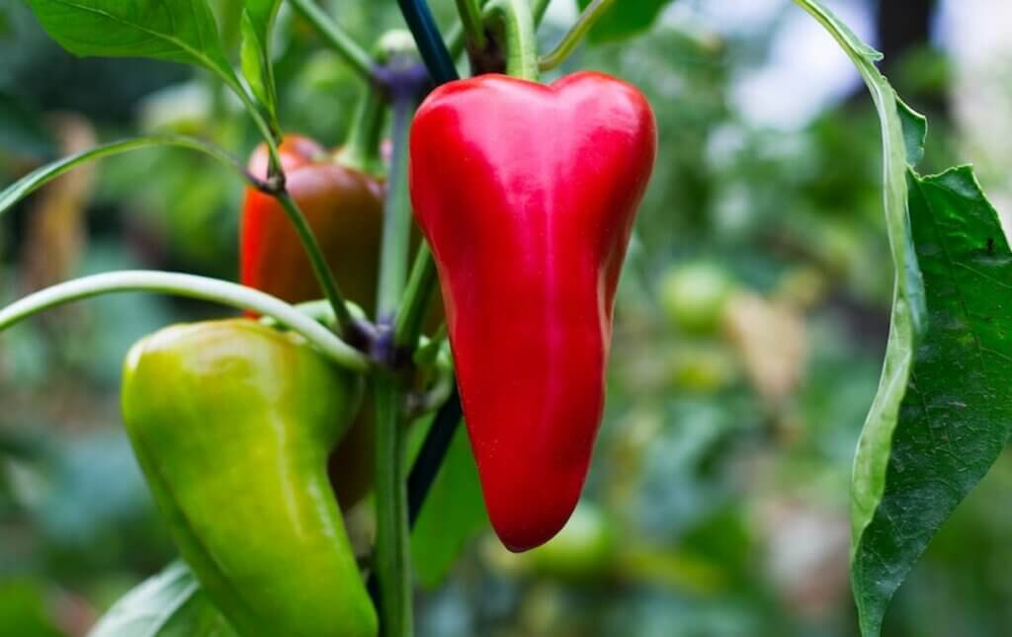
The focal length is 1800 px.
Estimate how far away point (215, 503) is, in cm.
44.8
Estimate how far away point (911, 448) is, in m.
0.41
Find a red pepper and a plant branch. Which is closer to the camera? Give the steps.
Red pepper: at (532, 271), depth ≈ 40.8 cm
Plant branch: at (395, 215), depth ≈ 47.9 cm
Compare the depths: 40.8 < 47.9
Closer: red pepper
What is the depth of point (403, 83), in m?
0.51
